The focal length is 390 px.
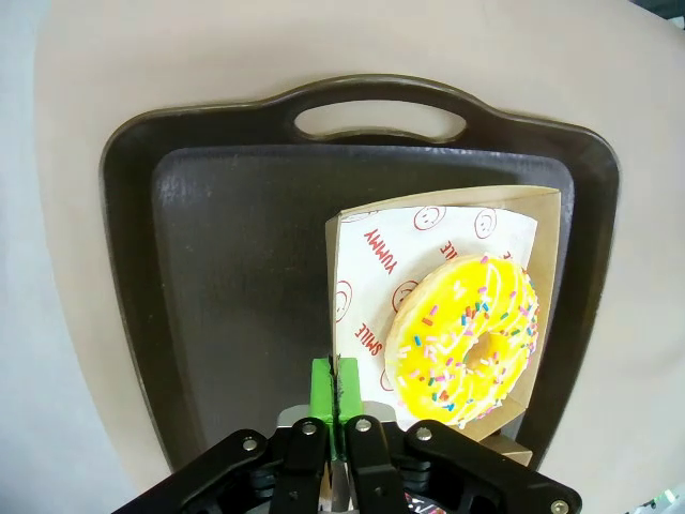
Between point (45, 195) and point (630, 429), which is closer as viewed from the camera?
point (45, 195)

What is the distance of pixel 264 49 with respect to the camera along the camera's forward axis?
0.178m

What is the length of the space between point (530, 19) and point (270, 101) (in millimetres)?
158

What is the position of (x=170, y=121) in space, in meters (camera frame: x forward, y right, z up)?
(0.170, -0.084, 0.069)

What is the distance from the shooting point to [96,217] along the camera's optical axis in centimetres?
20.2

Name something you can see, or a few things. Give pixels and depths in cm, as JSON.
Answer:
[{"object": "box", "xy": [542, 231], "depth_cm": 18.1}, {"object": "yellow donut", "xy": [466, 337], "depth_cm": 16.7}]

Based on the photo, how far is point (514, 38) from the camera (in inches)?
7.04

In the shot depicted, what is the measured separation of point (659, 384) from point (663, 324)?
0.079 m

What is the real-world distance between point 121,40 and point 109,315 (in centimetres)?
17.2

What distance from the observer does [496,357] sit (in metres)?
0.180

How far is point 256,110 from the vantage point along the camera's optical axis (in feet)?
0.549

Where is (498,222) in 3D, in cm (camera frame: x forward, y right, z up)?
(16.8, 7.2, 1.8)

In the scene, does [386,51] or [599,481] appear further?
[599,481]

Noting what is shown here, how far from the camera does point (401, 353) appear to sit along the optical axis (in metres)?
0.158

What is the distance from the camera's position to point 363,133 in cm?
19.0

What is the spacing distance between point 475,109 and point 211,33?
14.1 centimetres

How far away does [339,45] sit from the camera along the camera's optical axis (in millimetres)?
179
